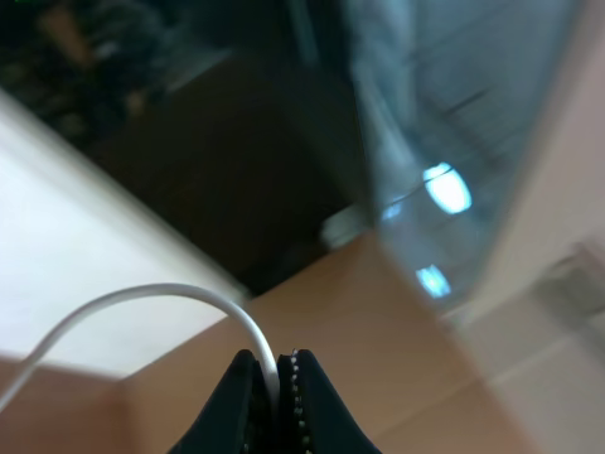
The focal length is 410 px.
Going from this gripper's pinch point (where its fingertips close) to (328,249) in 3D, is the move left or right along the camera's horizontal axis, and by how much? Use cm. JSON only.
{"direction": "right", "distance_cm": 7.2}

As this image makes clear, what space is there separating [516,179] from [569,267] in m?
1.519

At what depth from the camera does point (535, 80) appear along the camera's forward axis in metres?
1.100

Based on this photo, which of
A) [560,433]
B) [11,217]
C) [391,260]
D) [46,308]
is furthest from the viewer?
[560,433]

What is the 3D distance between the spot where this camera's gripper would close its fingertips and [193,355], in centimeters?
102.3

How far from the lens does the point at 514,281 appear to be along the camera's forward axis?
2.466m

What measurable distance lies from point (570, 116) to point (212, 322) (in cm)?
109.2

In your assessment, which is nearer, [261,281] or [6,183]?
[6,183]

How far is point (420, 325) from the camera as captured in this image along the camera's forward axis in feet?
3.056

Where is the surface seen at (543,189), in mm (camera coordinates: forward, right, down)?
(1468, 832, -128)

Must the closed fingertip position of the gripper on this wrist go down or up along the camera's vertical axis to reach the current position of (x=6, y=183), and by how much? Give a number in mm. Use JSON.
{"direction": "up", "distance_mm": 86}

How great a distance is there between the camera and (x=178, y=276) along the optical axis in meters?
0.807

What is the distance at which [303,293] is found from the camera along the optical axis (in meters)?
1.030

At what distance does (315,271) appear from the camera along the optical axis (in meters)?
1.045

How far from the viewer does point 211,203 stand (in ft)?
3.022

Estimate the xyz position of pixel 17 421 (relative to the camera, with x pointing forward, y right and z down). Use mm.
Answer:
(679, -501, 342)

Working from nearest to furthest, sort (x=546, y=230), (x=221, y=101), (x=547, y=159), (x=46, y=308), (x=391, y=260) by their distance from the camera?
(x=46, y=308)
(x=221, y=101)
(x=391, y=260)
(x=547, y=159)
(x=546, y=230)

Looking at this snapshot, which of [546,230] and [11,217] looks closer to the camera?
[11,217]

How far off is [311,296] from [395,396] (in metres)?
0.290

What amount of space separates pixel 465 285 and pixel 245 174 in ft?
5.236

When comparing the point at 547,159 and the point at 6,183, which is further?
the point at 547,159

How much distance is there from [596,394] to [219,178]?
3.006 metres

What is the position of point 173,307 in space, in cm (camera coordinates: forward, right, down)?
(89.6, -28.9, 17.9)

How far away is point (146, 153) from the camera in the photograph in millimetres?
809

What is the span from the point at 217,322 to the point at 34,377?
0.424 meters

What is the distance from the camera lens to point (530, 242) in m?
1.886

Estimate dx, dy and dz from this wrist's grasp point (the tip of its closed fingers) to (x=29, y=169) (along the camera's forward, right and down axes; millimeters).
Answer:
(379, -325, -103)
